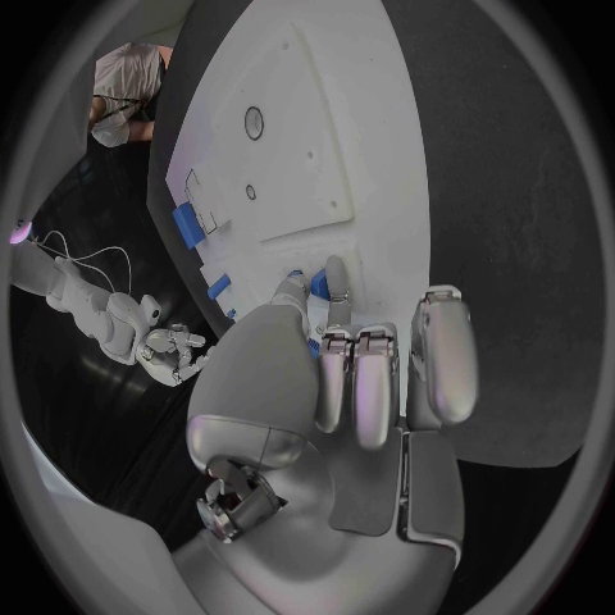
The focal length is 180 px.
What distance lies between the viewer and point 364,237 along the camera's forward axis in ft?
0.38

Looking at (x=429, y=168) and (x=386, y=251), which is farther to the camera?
(x=386, y=251)

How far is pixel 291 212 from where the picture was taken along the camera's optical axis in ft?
0.42

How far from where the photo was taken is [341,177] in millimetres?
97

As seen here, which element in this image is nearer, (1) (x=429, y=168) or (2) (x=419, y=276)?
(1) (x=429, y=168)

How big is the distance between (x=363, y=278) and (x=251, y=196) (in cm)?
11.5

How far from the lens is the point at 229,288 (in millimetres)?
277

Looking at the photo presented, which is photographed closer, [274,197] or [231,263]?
[274,197]

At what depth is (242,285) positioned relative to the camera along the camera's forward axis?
0.25 m

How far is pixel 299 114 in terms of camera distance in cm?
8.5

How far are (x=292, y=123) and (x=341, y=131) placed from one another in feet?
0.11

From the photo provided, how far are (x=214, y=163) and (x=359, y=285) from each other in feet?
0.60

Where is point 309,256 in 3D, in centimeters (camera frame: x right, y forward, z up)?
(-0.1, 14.4, 3.5)

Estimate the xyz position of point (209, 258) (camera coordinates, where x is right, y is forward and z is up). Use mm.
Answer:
(-186, 290, 75)

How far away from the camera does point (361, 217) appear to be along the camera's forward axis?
109 mm

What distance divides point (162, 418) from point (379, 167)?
1835 millimetres

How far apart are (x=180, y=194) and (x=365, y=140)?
12.70 inches

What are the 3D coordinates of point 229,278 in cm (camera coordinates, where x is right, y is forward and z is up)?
(-12.4, 25.5, 3.8)

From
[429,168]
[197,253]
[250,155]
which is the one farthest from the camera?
[197,253]

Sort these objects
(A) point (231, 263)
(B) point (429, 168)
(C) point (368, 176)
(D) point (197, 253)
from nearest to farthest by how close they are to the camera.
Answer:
(B) point (429, 168)
(C) point (368, 176)
(A) point (231, 263)
(D) point (197, 253)

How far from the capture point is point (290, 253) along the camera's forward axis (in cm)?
15.7

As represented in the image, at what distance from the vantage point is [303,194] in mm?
116

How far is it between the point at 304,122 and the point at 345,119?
0.084ft
